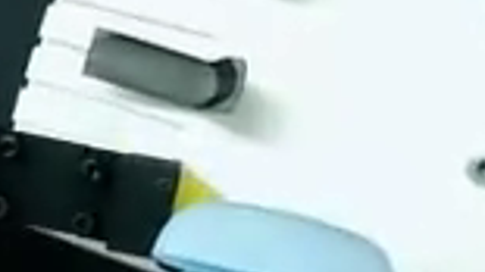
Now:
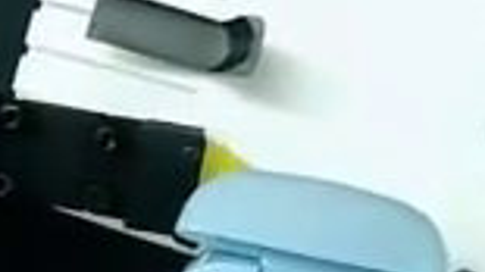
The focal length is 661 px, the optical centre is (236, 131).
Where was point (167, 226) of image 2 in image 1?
[145, 250]
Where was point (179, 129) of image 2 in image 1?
[157, 163]
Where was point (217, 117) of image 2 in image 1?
[199, 151]
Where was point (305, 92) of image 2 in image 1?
[284, 128]
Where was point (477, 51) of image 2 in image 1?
[450, 92]
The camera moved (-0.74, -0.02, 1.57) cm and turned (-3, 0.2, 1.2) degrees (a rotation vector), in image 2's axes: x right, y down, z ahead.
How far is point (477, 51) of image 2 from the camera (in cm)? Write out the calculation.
In image 1: (450, 92)
Lens distortion: too large to triangulate
Depth by eye ≈ 24.2 cm
